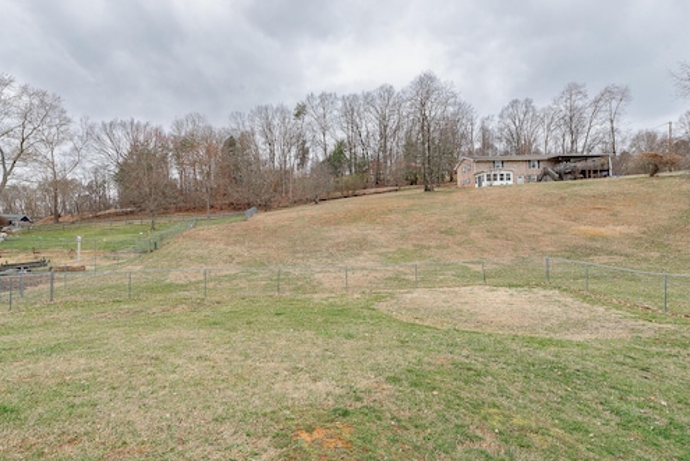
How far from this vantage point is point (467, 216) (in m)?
33.2

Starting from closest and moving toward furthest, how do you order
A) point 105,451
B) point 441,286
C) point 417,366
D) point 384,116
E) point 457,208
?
point 105,451
point 417,366
point 441,286
point 457,208
point 384,116

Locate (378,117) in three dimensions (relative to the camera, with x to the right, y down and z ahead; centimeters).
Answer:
(587, -2071, 6957)

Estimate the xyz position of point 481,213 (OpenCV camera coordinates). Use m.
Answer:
(11.69, -1.48, 33.76)

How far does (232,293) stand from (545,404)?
40.7ft

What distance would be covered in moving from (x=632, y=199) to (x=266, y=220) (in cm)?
3275

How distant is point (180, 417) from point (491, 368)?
17.0 ft

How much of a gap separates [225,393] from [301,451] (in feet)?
6.32

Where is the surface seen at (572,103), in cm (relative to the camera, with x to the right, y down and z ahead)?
(3988, -2252, 6999)

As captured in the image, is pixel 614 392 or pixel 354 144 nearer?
pixel 614 392

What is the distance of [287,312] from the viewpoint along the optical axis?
11.3 metres

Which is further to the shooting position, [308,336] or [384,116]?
[384,116]

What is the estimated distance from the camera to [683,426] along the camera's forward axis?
5.23m

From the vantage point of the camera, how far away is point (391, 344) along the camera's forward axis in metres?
8.18

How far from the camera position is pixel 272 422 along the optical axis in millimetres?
4724

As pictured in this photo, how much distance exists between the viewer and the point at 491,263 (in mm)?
22178

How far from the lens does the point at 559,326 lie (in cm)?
1008

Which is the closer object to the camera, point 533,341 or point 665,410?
point 665,410

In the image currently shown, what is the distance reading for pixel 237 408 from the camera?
16.6 feet

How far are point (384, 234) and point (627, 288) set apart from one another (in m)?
15.9

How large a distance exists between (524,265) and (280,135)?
53507mm

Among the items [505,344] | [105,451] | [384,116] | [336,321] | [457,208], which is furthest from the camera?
[384,116]

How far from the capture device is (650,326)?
9995 mm
